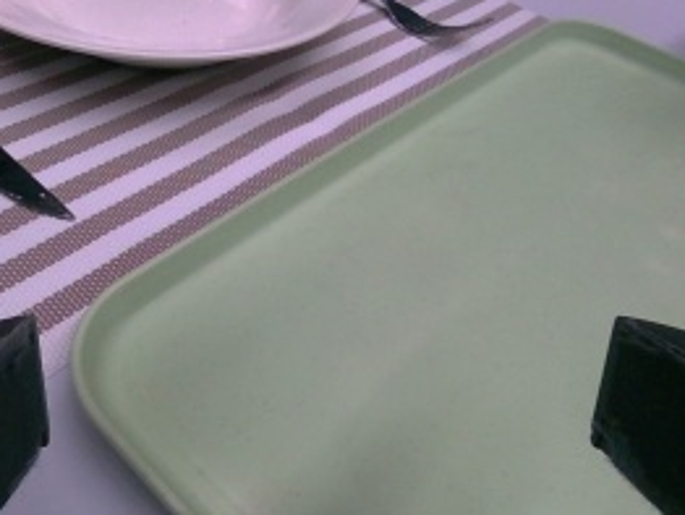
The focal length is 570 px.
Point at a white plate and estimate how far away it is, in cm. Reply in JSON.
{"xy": [139, 24], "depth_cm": 29.2}
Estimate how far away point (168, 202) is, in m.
0.223
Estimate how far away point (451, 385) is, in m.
0.181
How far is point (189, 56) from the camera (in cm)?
22.5
